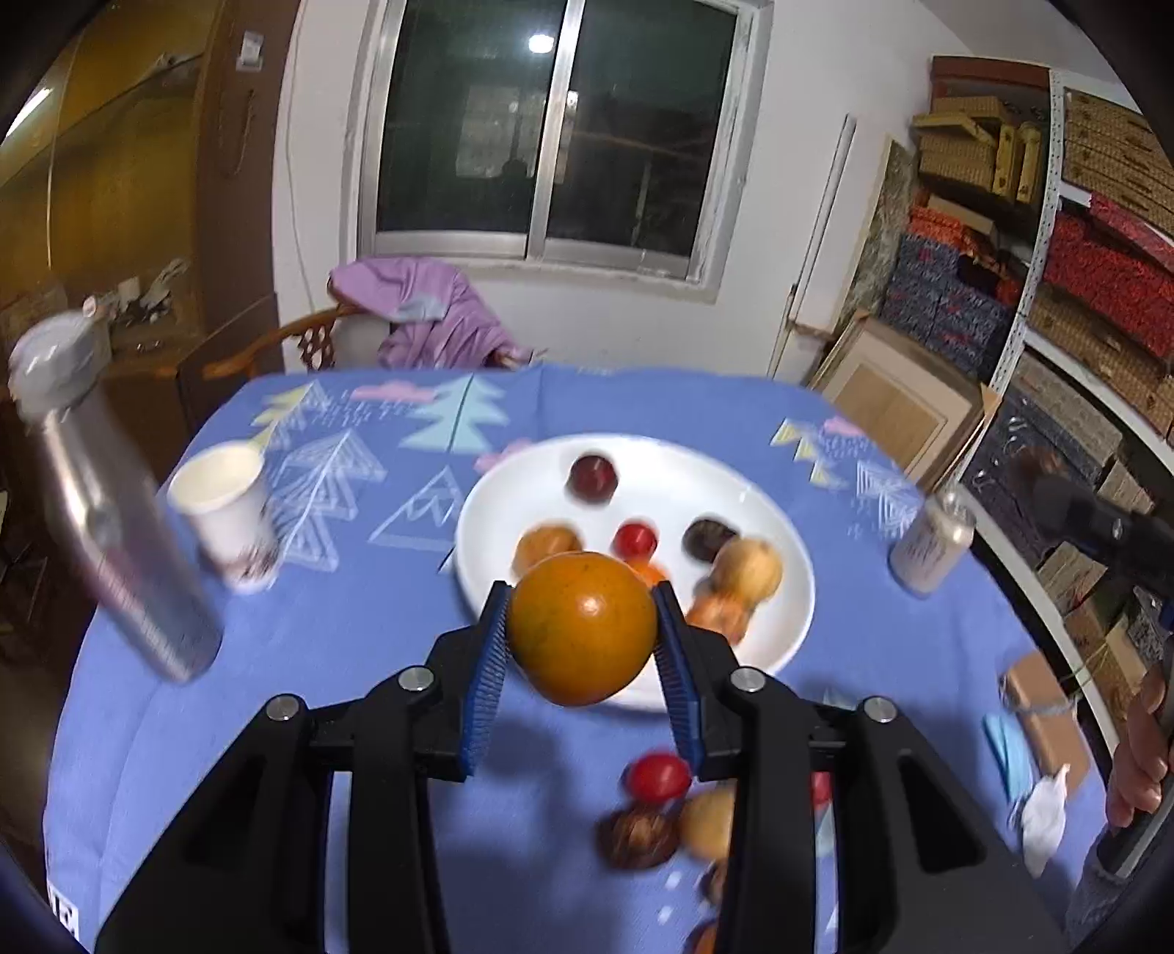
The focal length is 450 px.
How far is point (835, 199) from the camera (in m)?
1.094
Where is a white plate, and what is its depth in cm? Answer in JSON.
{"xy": [670, 485], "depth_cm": 39.7}
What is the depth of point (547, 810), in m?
0.187
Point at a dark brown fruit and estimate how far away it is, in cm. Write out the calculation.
Pixel: (706, 534)
Opposite edges: (690, 555), (721, 522)
Size in the image = √((721 - 690)² + (555 - 522)²) = 45 px
Real size ≈ 3.5 cm
Distance from the camera = focal length × real size / size in the image = 450 × 3.5 / 45 = 35.0 cm
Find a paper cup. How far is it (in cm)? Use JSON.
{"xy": [234, 478], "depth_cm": 23.8}
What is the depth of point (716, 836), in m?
0.154
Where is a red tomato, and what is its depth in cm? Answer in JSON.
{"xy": [658, 776], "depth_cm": 18.5}
